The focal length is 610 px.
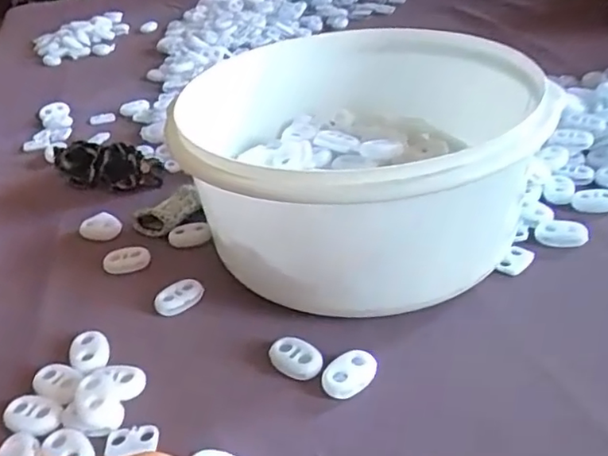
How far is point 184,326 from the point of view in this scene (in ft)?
0.87

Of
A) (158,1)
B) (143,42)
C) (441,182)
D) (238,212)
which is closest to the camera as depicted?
(441,182)

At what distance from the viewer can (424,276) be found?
232 millimetres

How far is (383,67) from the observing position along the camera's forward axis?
0.33m

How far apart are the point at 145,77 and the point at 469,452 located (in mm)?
432

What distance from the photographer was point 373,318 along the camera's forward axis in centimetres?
24.9

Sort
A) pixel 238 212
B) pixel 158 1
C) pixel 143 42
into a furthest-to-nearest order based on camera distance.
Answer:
pixel 158 1 → pixel 143 42 → pixel 238 212

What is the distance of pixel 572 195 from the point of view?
1.002ft

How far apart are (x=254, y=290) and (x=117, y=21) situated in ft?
1.77

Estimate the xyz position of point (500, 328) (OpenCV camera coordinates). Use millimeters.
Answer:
(79, 40, 244)

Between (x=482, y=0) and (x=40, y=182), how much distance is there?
1.658 ft

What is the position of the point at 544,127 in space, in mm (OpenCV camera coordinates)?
(89, -37, 224)

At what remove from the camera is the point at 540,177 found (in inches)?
12.31

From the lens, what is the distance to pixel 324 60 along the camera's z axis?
1.076 ft

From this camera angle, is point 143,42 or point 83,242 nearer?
point 83,242

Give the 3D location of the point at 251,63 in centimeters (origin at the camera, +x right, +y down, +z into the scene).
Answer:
(-2.8, -8.6, 31.8)

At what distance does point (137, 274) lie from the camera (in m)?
0.29

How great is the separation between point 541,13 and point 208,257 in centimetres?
44.6

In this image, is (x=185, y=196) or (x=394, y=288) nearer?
(x=394, y=288)

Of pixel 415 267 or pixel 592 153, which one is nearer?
pixel 415 267

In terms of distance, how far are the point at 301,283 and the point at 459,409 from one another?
7.5 cm

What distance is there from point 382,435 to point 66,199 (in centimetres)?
25.4

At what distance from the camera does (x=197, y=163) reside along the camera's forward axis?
0.23 metres
